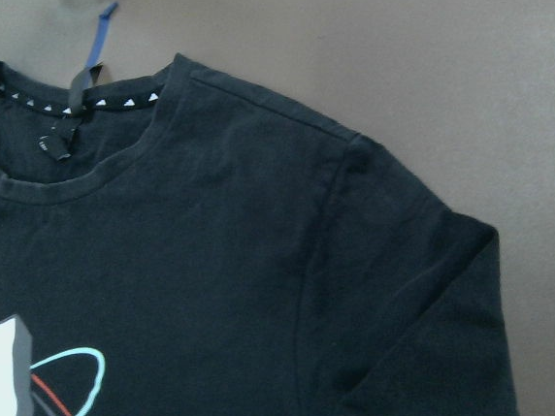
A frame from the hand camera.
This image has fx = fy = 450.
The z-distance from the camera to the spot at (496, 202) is twenty-four centimetres.
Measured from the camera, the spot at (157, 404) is twenty-five centimetres away.
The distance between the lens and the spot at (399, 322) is twenty-three centimetres.
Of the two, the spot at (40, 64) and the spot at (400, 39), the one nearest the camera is the spot at (400, 39).
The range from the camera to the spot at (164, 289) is twenty-seven centimetres.
